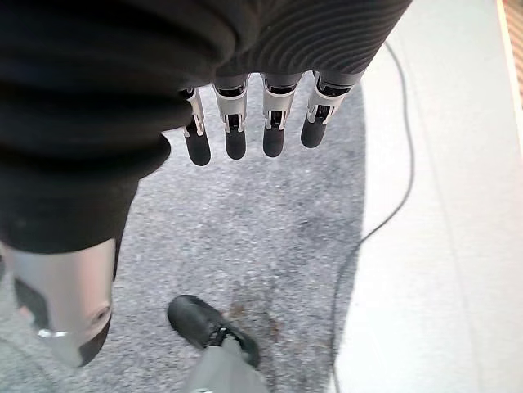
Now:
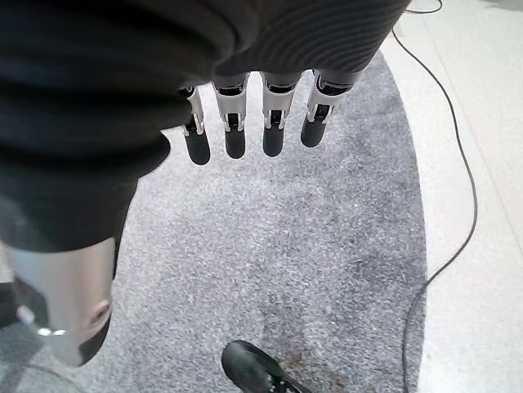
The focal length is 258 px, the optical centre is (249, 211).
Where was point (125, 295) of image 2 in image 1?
hidden
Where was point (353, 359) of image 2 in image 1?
[291, 307]
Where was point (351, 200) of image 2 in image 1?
[304, 166]
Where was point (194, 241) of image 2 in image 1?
[145, 201]
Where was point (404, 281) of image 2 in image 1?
[342, 239]
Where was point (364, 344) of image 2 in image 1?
[301, 294]
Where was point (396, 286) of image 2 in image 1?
[335, 244]
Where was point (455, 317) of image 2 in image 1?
[382, 271]
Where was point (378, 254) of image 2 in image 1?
[322, 216]
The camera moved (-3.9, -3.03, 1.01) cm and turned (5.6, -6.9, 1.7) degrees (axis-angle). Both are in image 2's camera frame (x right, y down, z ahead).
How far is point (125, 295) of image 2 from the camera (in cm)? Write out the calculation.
Same point in image 1: hidden, so can't triangulate
Depth ≈ 58.7 cm
